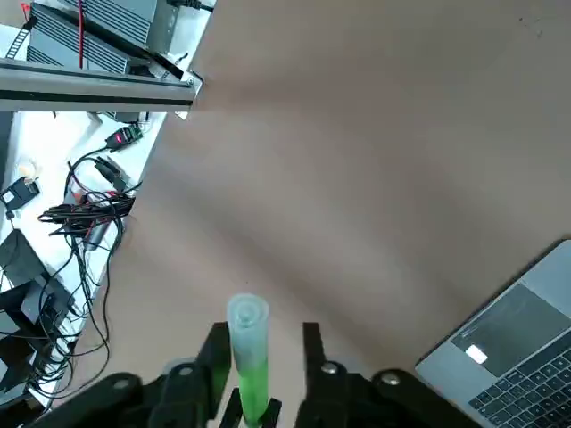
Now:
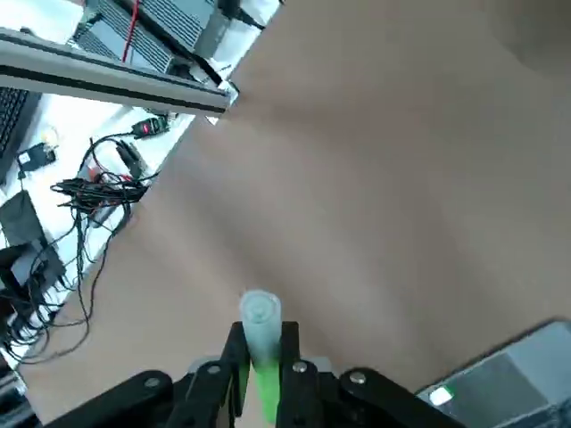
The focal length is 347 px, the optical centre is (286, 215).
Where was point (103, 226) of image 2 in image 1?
[100, 246]
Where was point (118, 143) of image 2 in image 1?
[95, 160]
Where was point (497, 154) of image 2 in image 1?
[472, 83]
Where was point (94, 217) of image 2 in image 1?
[88, 239]
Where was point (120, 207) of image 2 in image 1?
[112, 224]
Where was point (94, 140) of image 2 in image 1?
[72, 163]
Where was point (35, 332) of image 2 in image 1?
[58, 366]
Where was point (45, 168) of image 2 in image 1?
[30, 202]
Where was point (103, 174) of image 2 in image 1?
[89, 194]
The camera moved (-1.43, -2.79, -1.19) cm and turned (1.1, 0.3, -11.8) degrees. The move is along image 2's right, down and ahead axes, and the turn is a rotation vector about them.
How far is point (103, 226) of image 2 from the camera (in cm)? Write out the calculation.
In image 1: (100, 246)
Lens distortion: small
Without the rotation = (100, 246) rotated by (-1.1, -0.3, 11.8) degrees = (94, 214)
Parallax in y = 214 - 226 = -12 px
Pixels from centre = 214 - 215 = -1 px
Depth = (focal length * move down - pixels from centre * move ahead) / parallax = (347 * (-2.79) - (-1) * (-1.19)) / (-12) = (-968.13 - 1.19) / (-12) = -969.32 / (-12) = 80.8 cm
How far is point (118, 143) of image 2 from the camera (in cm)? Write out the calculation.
In image 1: (95, 160)
Lens distortion: small
Without the rotation = (95, 160) rotated by (-1.1, -0.3, 11.8) degrees = (108, 129)
Parallax in y = 129 - 143 = -14 px
Pixels from centre = 129 - 215 = -86 px
Depth = (focal length * move down - pixels from centre * move ahead) / parallax = (347 * (-2.79) - (-86) * (-1.19)) / (-14) = (-968.13 - 102.34) / (-14) = -1070.47 / (-14) = 76.5 cm
